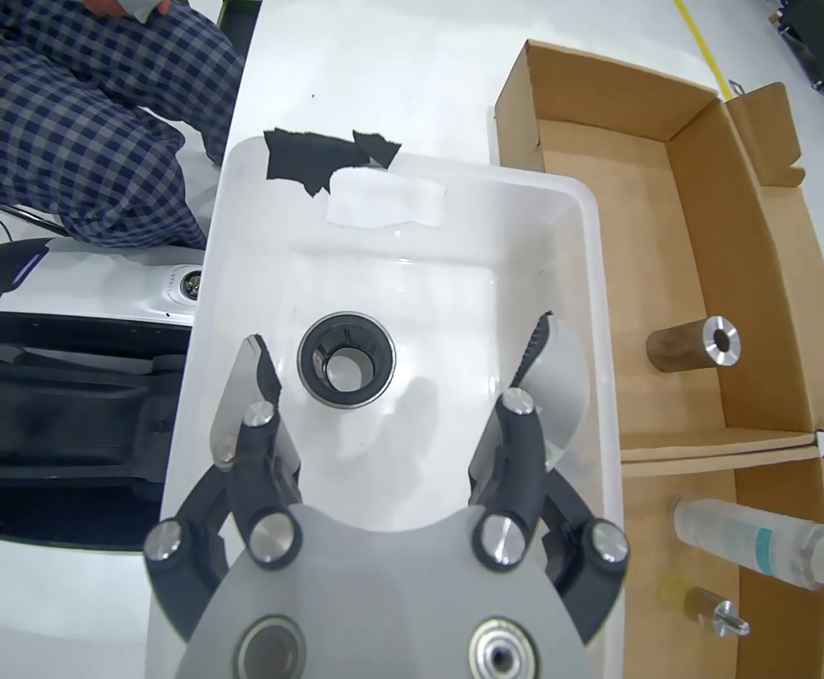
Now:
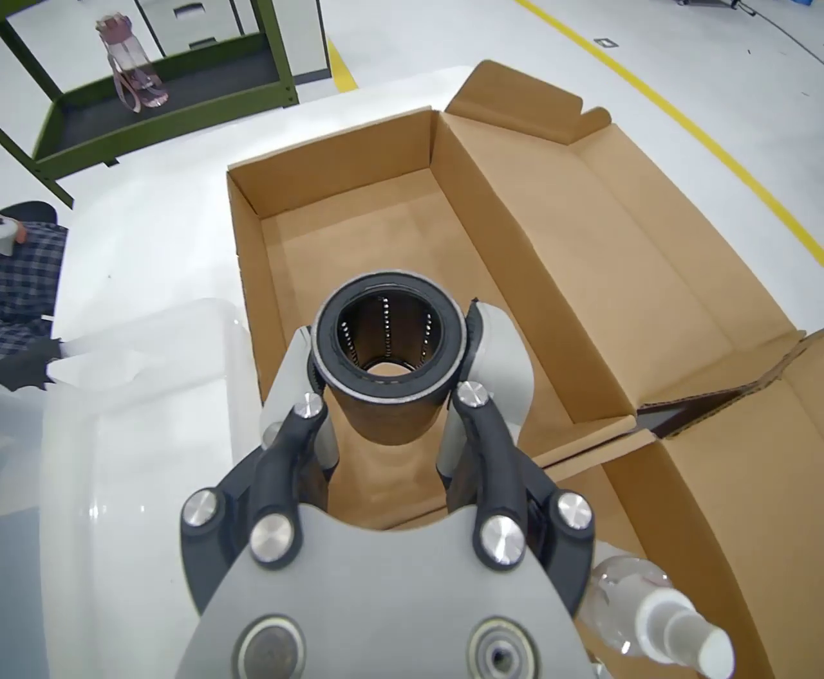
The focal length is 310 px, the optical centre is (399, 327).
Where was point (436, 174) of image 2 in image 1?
[670, 153]
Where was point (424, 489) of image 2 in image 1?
hidden
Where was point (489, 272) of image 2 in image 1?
[696, 272]
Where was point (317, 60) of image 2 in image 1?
out of view
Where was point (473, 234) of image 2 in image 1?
[696, 230]
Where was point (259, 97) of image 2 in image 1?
out of view
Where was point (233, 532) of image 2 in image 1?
on the gripper
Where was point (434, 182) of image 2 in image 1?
[667, 161]
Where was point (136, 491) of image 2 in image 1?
hidden
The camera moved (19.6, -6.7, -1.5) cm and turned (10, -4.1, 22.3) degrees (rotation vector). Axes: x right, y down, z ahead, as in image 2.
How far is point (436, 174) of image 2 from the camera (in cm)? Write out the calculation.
Match in image 1: (670, 153)
Lens distortion: too large to triangulate
Estimated depth ≈ 34.3 cm
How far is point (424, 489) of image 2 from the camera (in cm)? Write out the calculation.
Match in image 1: hidden, so can't triangulate
Estimated depth ≈ 22.3 cm
